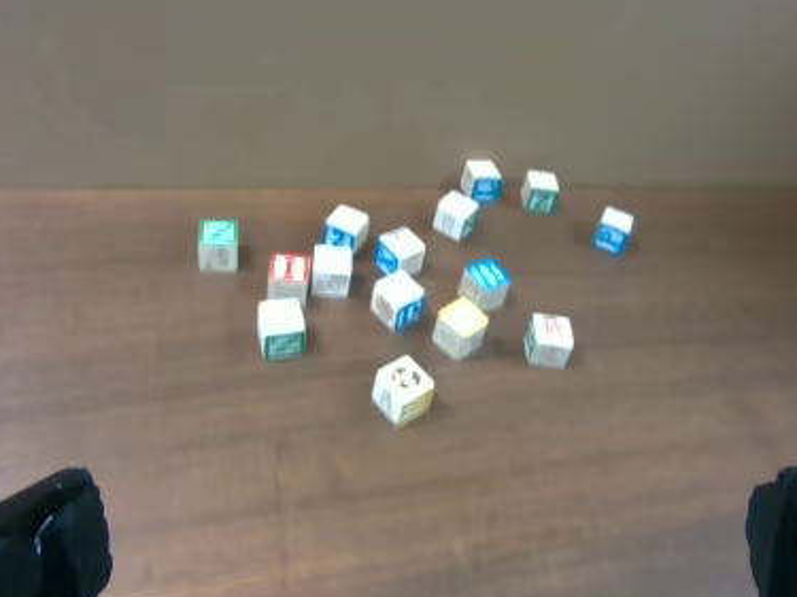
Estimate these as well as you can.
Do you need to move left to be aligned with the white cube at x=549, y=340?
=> nope
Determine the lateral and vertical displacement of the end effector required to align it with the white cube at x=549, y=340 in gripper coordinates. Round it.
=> 9 centimeters to the right, 22 centimeters down
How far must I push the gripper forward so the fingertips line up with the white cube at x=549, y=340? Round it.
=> 38 centimeters
